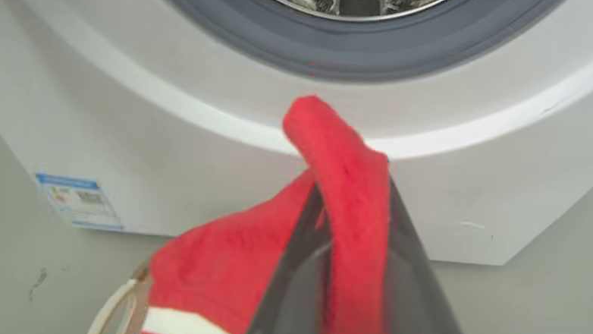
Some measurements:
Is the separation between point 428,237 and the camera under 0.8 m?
yes
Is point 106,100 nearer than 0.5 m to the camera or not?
yes
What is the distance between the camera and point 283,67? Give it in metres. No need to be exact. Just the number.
0.31
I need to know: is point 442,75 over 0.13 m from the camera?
yes
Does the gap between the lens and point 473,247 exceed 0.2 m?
yes
